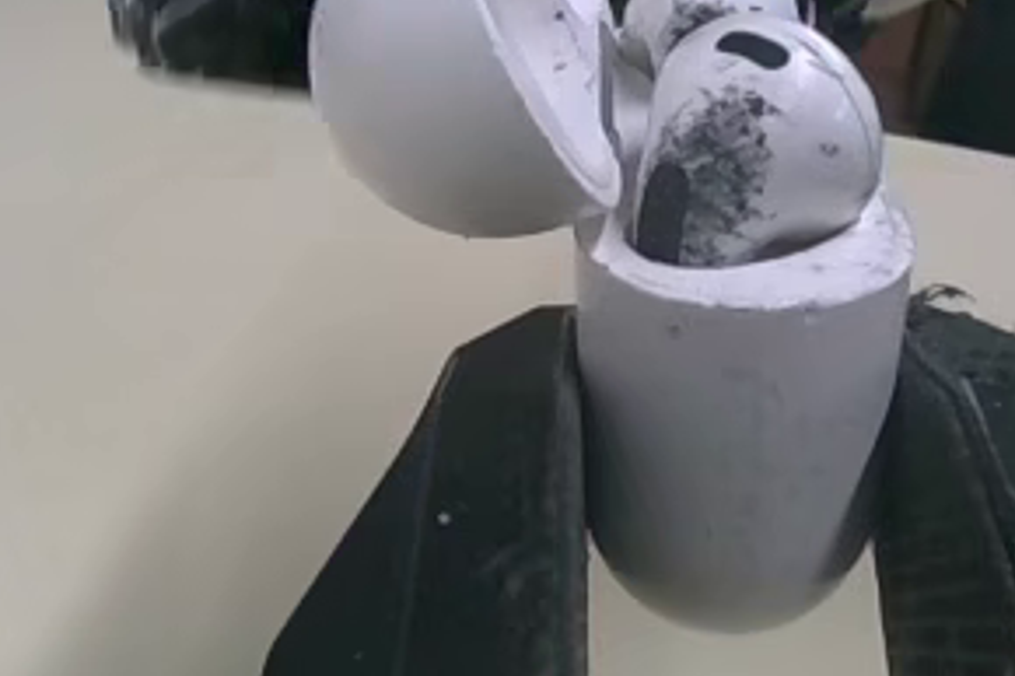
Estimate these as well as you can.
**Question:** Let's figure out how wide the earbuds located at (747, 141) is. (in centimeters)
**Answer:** 1.4 centimeters.

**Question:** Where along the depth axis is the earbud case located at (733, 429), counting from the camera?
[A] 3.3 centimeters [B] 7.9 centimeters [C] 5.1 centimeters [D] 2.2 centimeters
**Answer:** B

